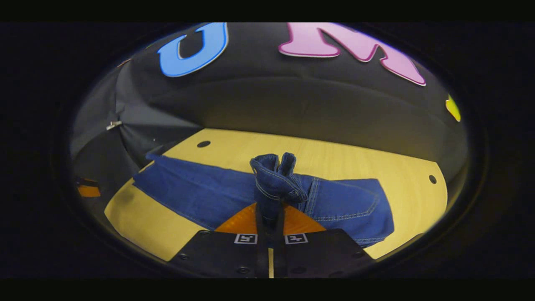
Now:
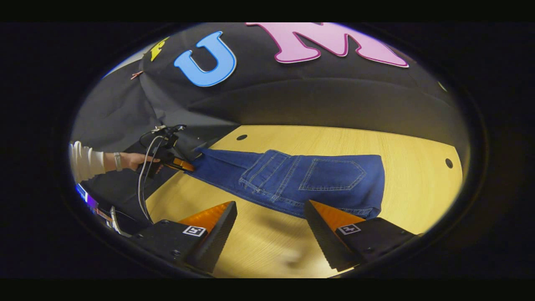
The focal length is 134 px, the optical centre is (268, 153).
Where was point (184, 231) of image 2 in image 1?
on the gripper
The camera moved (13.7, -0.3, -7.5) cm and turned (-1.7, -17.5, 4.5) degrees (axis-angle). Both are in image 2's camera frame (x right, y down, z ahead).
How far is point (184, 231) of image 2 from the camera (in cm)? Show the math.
Match in image 1: it moves with the camera, so can't triangulate
Estimated depth ~ 6.3 cm
